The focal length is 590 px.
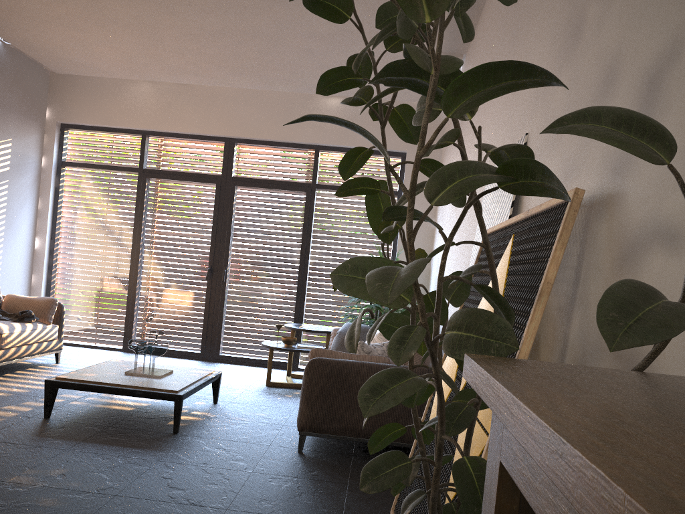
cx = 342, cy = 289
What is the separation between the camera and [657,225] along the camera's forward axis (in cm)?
134

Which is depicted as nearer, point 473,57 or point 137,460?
point 137,460

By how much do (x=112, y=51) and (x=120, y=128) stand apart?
1.55 m

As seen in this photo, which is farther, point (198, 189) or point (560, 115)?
point (198, 189)

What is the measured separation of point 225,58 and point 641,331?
6.23m

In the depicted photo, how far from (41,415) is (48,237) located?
3997 millimetres

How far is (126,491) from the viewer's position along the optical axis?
3.20m

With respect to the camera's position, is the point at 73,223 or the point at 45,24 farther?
the point at 73,223

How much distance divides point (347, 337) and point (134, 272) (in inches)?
275

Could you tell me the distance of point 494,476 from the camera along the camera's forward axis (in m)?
0.86

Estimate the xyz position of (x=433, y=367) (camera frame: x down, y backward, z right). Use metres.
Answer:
(0.15, -1.19, 0.18)

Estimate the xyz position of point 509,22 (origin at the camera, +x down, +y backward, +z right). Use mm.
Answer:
(-1592, -3532, 995)

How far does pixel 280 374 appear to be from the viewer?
7266 mm

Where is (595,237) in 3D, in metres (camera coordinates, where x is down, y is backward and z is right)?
(-0.15, -1.73, 0.74)

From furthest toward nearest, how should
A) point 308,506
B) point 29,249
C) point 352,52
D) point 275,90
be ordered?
point 29,249 → point 275,90 → point 352,52 → point 308,506

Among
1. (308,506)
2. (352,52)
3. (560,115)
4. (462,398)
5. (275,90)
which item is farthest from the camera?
(275,90)

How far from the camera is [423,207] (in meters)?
7.41

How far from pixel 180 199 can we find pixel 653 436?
7789 millimetres

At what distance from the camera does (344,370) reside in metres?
4.12

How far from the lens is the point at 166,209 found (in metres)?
7.80

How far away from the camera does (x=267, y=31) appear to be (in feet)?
17.6

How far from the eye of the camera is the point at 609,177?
167cm

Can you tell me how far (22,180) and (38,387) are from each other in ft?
10.5
